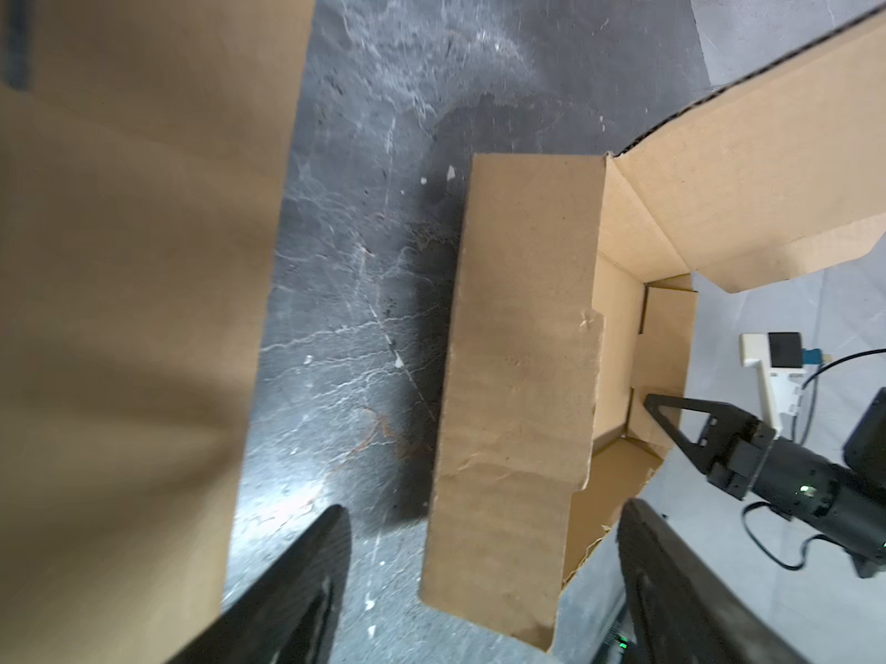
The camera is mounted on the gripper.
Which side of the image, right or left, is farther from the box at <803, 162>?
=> left
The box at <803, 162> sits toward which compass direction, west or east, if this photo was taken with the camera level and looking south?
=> west
